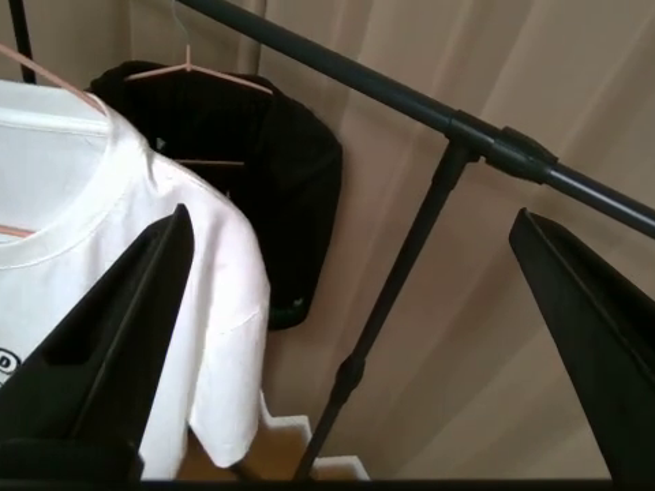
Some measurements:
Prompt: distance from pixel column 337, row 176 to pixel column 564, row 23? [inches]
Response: 12.5 inches

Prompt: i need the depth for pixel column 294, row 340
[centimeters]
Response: 110.7 centimeters

